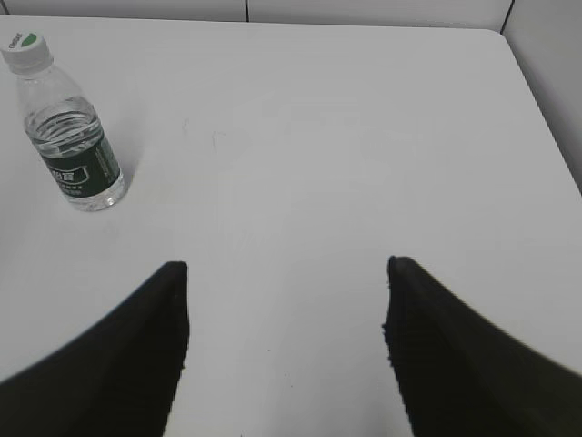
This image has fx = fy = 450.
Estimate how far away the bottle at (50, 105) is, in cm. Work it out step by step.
Actual span ~ 16.4 cm
Edge pixels: (10, 40), (111, 205)
Span in pixels = sqrt((111 - 10)**2 + (205 - 40)**2) = 193 px
Depth = focal length * actual span / span in pixels = 450 * 16.4 / 193 = 38.2 cm
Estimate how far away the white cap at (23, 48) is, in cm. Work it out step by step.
Actual span ~ 3.2 cm
Edge pixels: (16, 33), (35, 72)
Span in pixels = sqrt((35 - 16)**2 + (72 - 33)**2) = 43 px
Depth = focal length * actual span / span in pixels = 450 * 3.2 / 43 = 33.5 cm
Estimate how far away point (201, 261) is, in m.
0.407
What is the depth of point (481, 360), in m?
0.073
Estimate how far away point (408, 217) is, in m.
0.444
